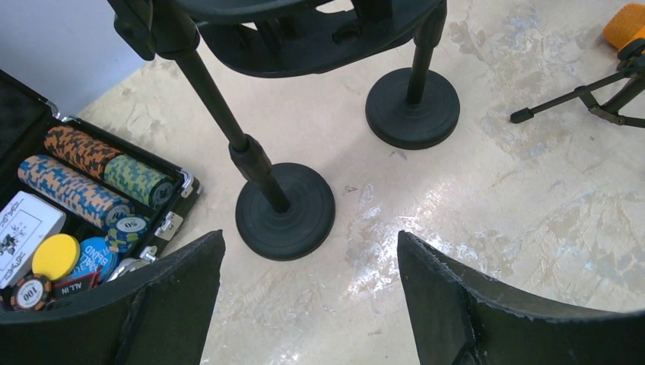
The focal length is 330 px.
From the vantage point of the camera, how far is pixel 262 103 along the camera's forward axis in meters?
0.42

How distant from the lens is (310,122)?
0.41 meters

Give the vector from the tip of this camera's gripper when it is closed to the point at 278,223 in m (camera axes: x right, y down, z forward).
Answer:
(-0.044, 0.016, 0.194)

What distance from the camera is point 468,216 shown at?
0.34 metres

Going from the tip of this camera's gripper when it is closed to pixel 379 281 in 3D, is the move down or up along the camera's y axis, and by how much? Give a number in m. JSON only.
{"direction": "down", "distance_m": 0.072}

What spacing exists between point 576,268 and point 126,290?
375 mm

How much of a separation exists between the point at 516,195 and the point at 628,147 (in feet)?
0.45

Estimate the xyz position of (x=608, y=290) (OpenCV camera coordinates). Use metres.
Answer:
(0.263, 0.098, 0.302)

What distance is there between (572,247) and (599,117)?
15.0 cm

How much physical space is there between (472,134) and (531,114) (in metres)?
0.06

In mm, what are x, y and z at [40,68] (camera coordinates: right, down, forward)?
(-368, -150, 415)

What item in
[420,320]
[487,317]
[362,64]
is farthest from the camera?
[362,64]

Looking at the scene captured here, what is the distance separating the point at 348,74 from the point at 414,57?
5.03 inches

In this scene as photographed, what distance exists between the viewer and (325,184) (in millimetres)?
361

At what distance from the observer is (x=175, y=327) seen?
0.10 metres

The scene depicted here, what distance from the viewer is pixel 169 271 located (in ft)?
0.32

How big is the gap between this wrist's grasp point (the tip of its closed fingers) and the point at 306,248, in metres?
0.19

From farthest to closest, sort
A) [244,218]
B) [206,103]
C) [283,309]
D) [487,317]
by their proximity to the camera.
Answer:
[244,218] → [283,309] → [206,103] → [487,317]

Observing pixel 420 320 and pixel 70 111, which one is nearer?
pixel 420 320

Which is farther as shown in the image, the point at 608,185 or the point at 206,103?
the point at 608,185

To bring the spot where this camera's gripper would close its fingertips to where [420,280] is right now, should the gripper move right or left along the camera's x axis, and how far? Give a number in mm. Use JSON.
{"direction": "right", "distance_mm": 40}

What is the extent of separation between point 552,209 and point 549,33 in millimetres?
244

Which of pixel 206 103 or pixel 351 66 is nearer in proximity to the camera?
pixel 206 103

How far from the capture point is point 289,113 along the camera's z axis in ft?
1.36

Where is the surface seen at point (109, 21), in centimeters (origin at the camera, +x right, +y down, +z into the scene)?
(-29.4, -22.0, 43.5)

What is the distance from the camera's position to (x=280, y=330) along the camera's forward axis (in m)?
0.32

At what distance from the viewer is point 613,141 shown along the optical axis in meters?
0.36
